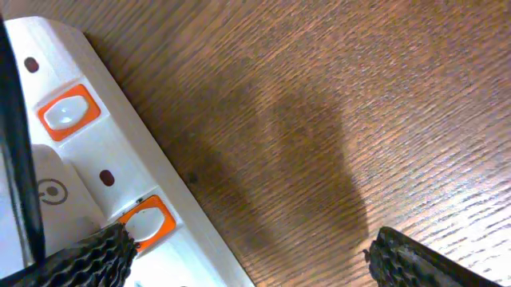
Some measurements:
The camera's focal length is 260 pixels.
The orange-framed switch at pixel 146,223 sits 4.3 cm from the gripper's fingertips.
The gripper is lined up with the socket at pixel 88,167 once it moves 6.5 cm to the left and 2.0 cm up.
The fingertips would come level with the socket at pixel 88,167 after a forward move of 1.6 cm.
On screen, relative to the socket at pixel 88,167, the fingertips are lower.
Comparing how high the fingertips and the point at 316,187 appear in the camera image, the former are lower.
